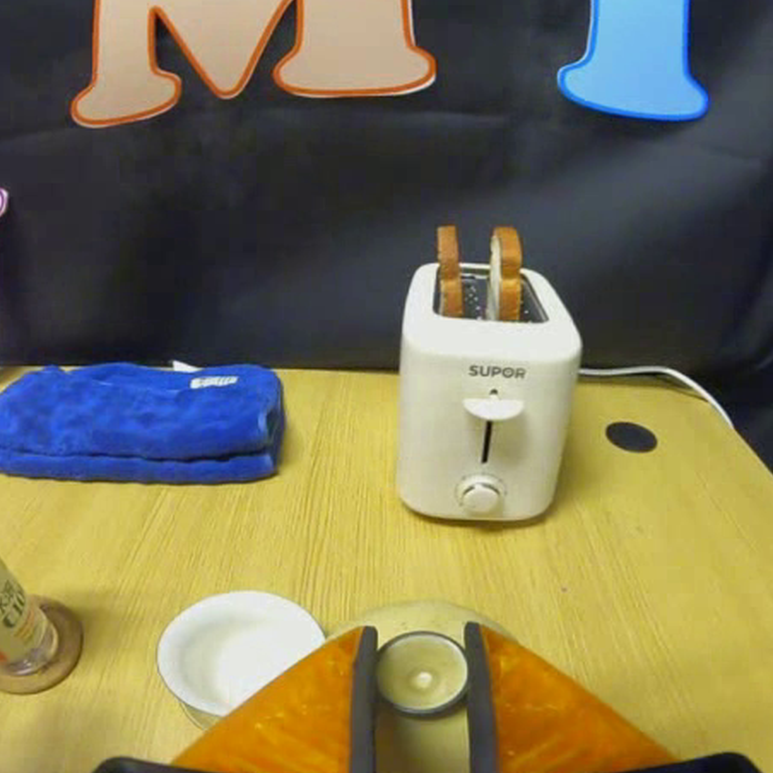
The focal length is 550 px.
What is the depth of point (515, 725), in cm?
9.2
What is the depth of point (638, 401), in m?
0.59
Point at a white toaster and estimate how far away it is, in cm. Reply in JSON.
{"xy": [484, 368], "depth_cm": 34.4}
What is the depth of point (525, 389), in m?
0.35
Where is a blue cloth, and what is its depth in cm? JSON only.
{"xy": [98, 424], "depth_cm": 46.2}
